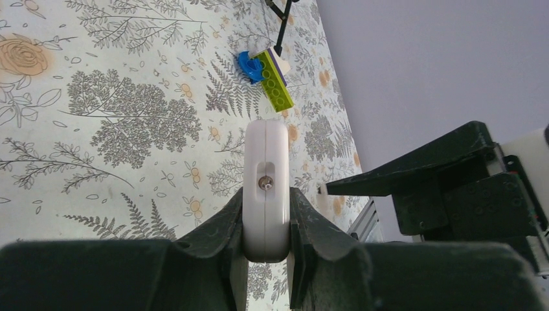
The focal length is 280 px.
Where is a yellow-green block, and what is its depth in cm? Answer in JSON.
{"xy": [277, 93], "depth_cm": 44.3}
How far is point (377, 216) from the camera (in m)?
0.812
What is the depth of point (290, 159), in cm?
47.2
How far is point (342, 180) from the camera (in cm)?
22.0
